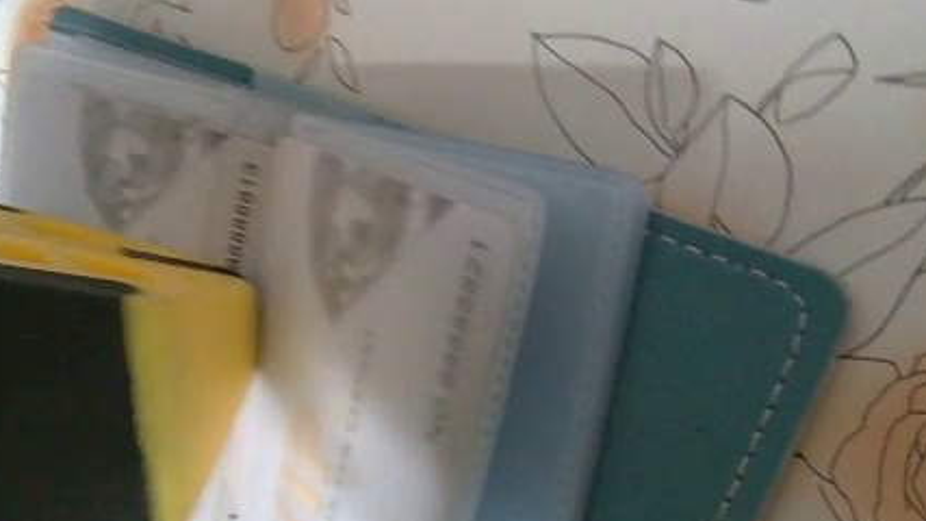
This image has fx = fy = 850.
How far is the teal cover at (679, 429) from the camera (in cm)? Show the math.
Actual size ≈ 2.1 cm
Endpoints: (609, 408), (783, 462)
Apparent size = sqrt((783 - 609)^2 + (462 - 408)^2) = 182 px
Distance = focal length * actual size / apparent size = 850 * 2.1 / 182 = 9.8 cm
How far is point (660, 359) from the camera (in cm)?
10.2
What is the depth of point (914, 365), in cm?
8.7
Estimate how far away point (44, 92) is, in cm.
16.6
